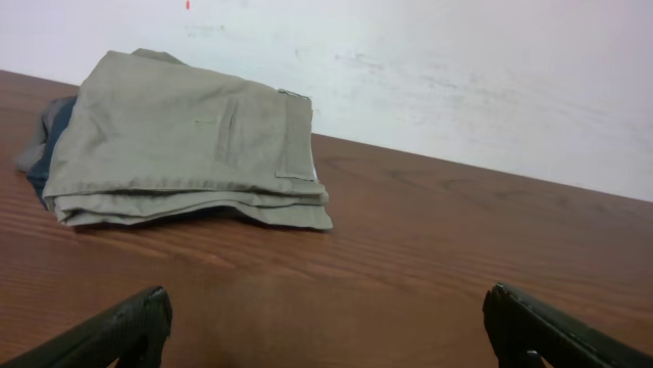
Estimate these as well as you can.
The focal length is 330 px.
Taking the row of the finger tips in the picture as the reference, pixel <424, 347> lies below it.
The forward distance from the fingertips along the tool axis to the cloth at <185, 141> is 26.5 centimetres.
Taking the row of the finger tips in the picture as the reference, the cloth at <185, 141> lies above it.
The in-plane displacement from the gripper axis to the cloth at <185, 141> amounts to 15.3 centimetres to the left and 4.2 centimetres down.
